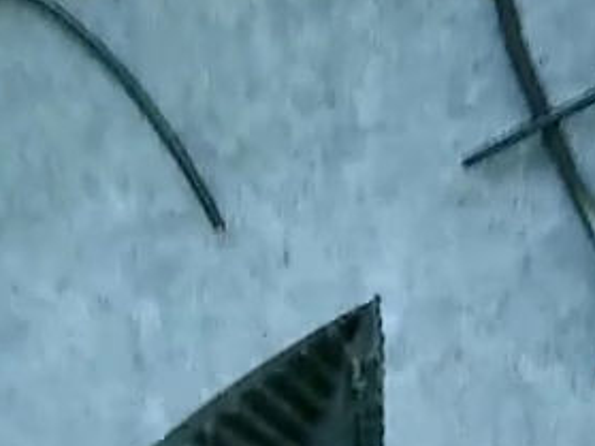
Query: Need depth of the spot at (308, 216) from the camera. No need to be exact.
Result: Around 254 mm
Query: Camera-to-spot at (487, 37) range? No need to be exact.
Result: Around 232 mm
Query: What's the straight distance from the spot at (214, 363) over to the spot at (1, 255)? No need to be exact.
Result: Around 65 mm
